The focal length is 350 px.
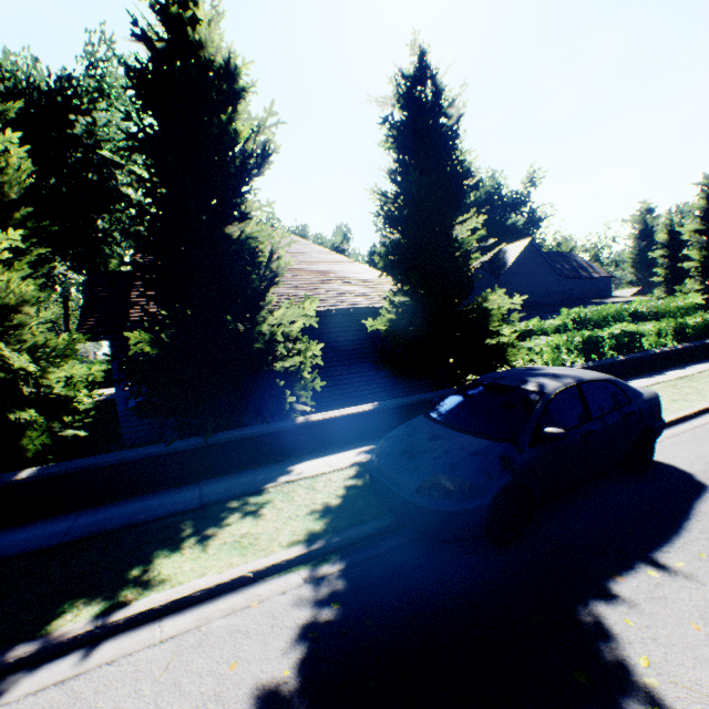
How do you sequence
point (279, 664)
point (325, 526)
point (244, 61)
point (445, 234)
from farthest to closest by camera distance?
point (445, 234)
point (244, 61)
point (325, 526)
point (279, 664)

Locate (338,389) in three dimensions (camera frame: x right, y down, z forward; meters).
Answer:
(-0.56, 1.22, 12.38)

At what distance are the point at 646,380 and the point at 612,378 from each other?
8.70 meters

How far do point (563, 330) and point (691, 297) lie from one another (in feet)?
21.8

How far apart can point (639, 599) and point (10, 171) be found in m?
11.4

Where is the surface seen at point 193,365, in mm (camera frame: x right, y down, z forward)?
(-3652, 238, 8031)

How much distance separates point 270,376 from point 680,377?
1329 cm

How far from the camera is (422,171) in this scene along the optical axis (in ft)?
33.7

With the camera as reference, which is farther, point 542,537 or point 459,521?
point 542,537

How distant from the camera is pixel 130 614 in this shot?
11.0 feet

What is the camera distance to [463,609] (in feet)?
10.3

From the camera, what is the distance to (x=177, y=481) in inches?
260

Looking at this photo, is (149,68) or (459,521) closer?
(459,521)

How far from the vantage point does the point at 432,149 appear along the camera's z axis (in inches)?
396

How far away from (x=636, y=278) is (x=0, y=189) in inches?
3971

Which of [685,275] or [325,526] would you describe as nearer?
[325,526]

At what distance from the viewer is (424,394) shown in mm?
9086

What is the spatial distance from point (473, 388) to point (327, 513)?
286cm

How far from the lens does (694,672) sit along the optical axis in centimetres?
241

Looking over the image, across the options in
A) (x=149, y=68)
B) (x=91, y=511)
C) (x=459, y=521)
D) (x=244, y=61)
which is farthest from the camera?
(x=244, y=61)

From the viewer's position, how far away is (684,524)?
13.3ft

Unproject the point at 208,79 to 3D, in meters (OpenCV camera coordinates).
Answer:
(-3.13, -5.92, 7.62)

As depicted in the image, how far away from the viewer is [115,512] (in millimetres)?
5602
